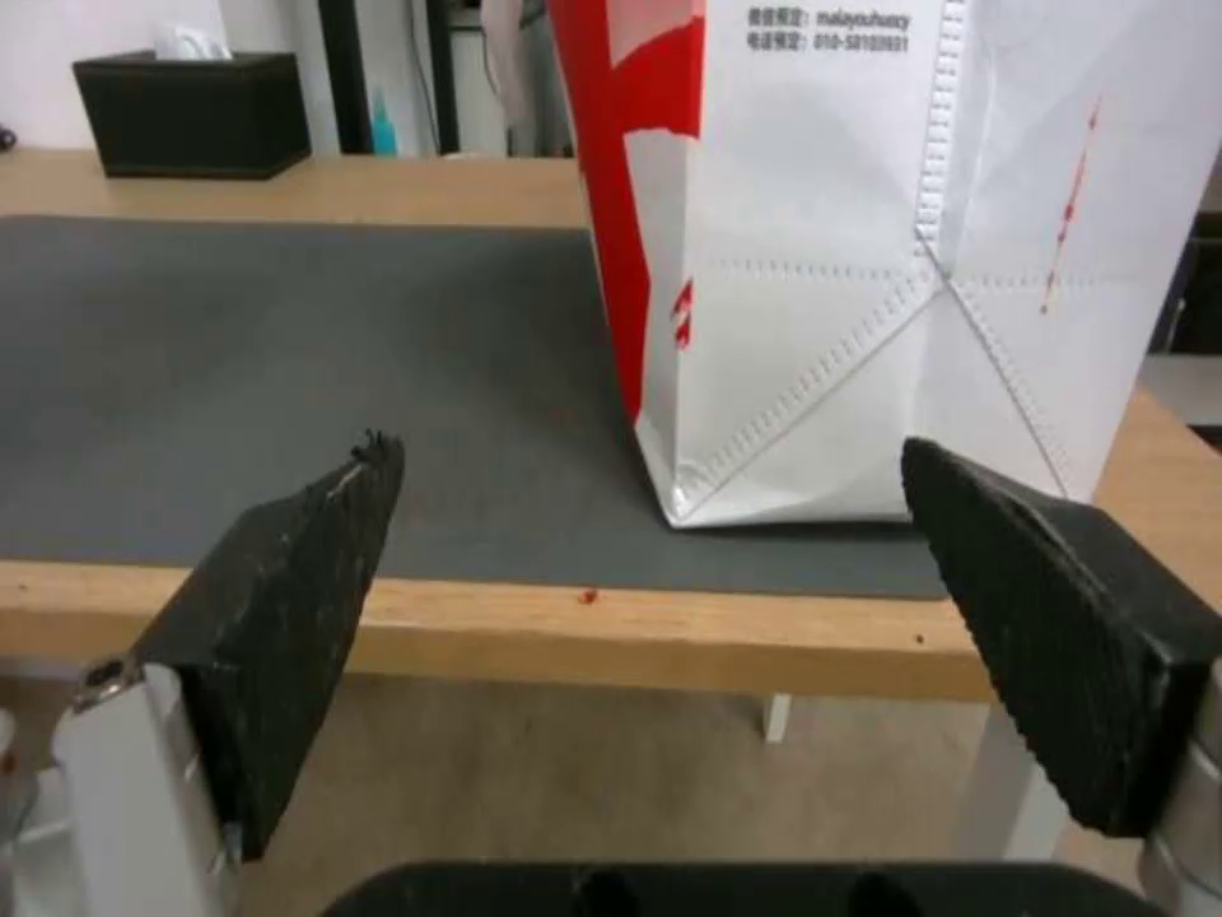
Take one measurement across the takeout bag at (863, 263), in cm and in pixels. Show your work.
Physical size: about 24.3 cm
Edge pixels: (598, 263), (1175, 263)
Apparent size = 1175 - 598 = 577 px
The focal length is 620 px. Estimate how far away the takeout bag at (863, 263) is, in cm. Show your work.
Distance from the camera = focal length * physical size / apparent size = 620 * 24.3 / 577 = 26.1 cm
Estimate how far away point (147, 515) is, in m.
0.305
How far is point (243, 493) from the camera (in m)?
0.317
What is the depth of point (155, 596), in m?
0.268
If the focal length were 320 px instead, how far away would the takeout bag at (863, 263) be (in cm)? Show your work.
Distance from the camera = focal length * physical size / apparent size = 320 * 24.3 / 577 = 13.5 cm
